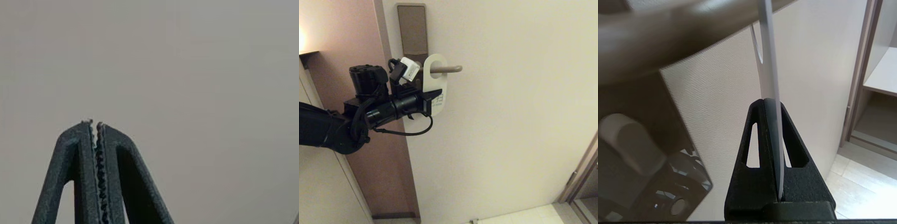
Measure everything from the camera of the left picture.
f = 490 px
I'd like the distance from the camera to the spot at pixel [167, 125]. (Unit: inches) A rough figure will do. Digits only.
26
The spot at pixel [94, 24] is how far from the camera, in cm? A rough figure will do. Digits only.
57
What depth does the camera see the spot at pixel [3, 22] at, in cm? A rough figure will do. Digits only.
54
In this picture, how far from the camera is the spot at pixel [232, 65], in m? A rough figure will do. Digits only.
0.64
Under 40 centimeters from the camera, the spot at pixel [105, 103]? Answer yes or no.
No.
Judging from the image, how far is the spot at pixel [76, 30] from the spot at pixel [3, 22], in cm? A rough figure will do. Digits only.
8
